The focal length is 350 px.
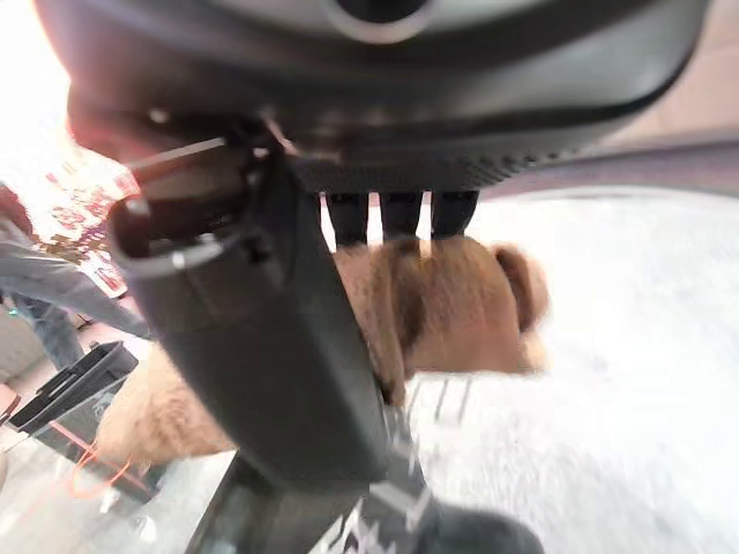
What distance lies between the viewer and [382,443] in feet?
0.337

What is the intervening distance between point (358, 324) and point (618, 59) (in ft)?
0.236

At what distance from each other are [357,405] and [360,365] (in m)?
0.010

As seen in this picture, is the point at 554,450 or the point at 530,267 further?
the point at 554,450

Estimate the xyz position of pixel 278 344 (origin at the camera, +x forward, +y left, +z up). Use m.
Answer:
(0.074, 0.019, -0.012)

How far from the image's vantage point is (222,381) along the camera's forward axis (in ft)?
0.241

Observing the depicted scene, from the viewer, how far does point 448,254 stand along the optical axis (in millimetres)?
100

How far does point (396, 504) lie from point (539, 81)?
14.2 centimetres

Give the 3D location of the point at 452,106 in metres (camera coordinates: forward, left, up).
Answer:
(0.048, -0.011, 0.025)

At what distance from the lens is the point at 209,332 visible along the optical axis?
2.58 inches

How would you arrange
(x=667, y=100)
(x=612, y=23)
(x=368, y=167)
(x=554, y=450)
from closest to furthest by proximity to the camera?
(x=612, y=23) < (x=368, y=167) < (x=554, y=450) < (x=667, y=100)

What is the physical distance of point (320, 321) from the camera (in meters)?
0.076

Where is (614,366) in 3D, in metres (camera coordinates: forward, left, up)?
(0.485, -0.340, -0.112)

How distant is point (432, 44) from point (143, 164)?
0.046 meters

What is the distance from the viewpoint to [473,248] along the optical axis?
0.098m

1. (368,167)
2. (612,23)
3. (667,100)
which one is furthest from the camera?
(667,100)

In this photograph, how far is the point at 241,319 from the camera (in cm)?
6.7

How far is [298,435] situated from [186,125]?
0.241 feet

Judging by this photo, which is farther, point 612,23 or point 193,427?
point 193,427

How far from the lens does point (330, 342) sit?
80 mm

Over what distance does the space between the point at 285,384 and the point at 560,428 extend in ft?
1.578

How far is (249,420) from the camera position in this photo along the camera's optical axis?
0.273 ft

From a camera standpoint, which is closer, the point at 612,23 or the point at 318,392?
the point at 612,23
